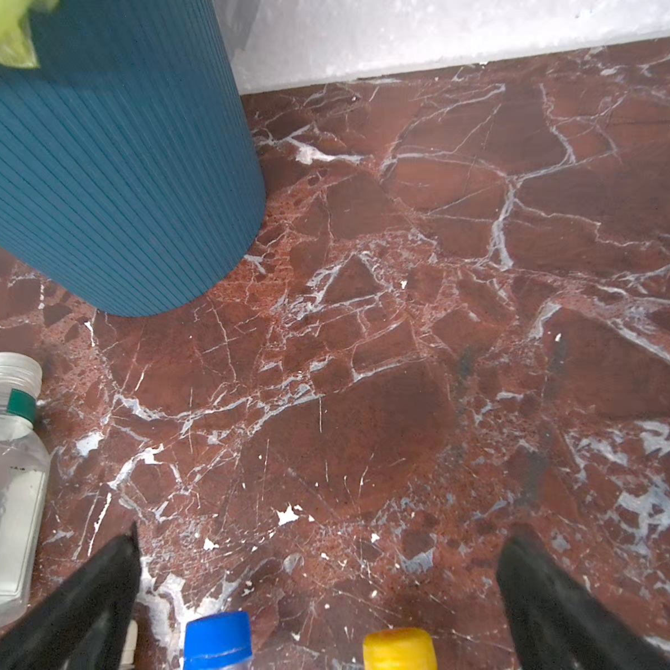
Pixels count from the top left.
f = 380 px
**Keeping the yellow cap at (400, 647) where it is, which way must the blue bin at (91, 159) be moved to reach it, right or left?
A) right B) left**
A) right

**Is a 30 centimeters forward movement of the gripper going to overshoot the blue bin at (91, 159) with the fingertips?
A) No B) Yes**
B) Yes

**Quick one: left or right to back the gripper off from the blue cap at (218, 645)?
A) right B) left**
A) right

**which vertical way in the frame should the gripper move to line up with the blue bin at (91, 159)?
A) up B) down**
A) up

